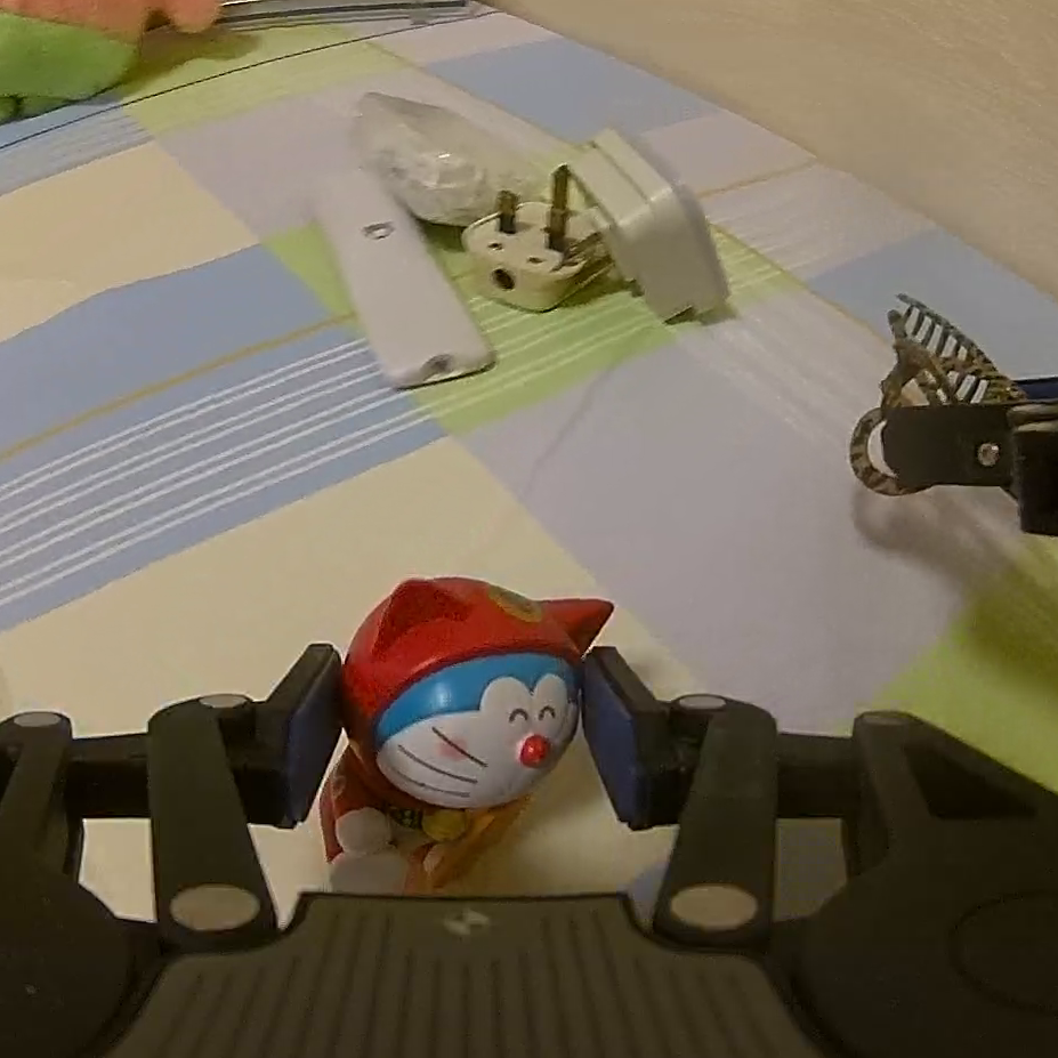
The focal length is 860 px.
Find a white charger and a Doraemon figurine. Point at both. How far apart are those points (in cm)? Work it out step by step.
White charger: at (660, 220), depth ≈ 27.3 cm
Doraemon figurine: at (457, 739), depth ≈ 13.1 cm
Offset across the image ≈ 14.0 cm
Depth offset = 27.3 - 13.1 = 14.2 cm
Straight-line distance = √(offset across the image² + depth offset²) = √(14.0² + 14.2²) = 19.9 cm
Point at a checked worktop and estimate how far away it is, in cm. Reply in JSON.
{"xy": [90, 439], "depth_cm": 27.3}
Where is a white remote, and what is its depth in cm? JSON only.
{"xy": [401, 299], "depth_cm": 30.8}
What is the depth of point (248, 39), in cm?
53.8
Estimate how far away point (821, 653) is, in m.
0.214
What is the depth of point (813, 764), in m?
0.090
